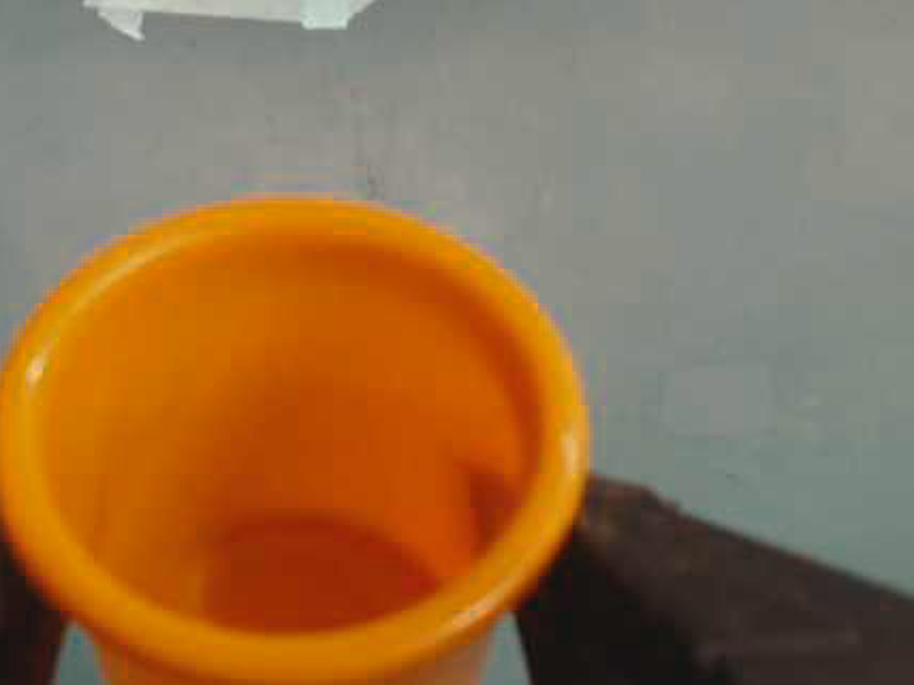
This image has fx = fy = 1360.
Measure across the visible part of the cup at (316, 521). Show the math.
Physical size ≈ 5.2 cm
Endpoints: (4, 364), (500, 614)
Size in the image = √((500 − 4)² + (614 − 364)²) = 555 px
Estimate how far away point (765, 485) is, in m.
0.294
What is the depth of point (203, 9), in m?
0.361
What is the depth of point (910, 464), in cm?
29.7
